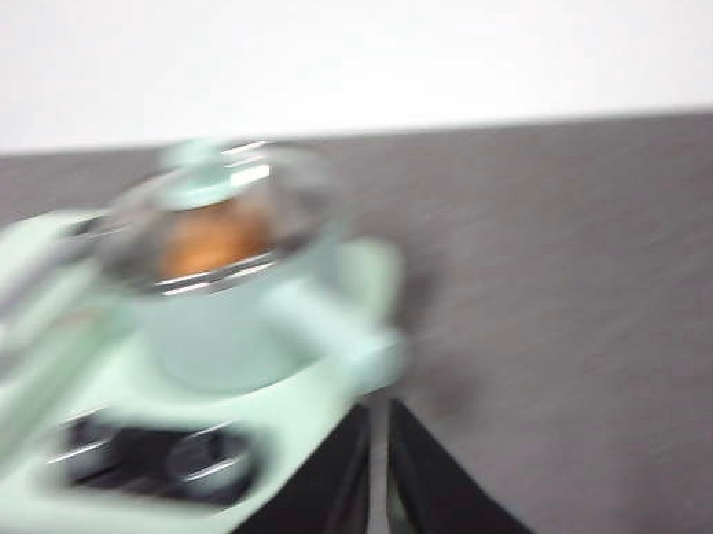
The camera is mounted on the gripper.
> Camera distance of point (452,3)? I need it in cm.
68.0 centimetres.
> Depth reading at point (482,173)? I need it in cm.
65.8 centimetres.
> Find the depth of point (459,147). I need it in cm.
71.3 centimetres.
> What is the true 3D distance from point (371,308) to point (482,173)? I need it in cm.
28.9 centimetres.
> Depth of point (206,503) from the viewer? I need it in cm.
32.3 centimetres.
